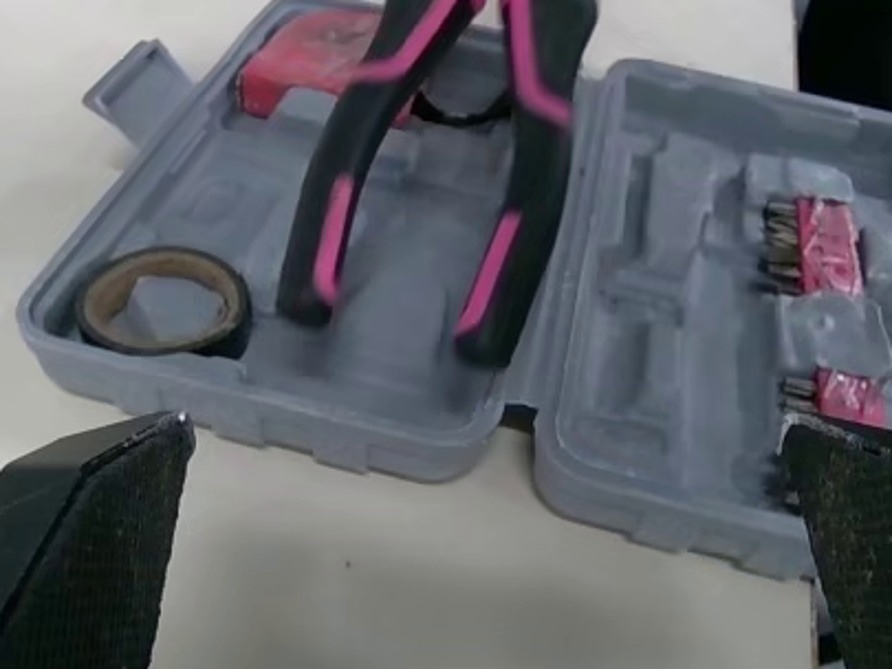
How distant is the tape roll at 104,298 from the tool case at 657,353, in cm? Roughly is fine. 15 centimetres.
Check whether the width of the tape roll at 104,298 is under 2 centimetres. No.
How far into the scene is the tape roll at 104,298, counting from the camera, in cm? Roughly is fine. 22 centimetres.
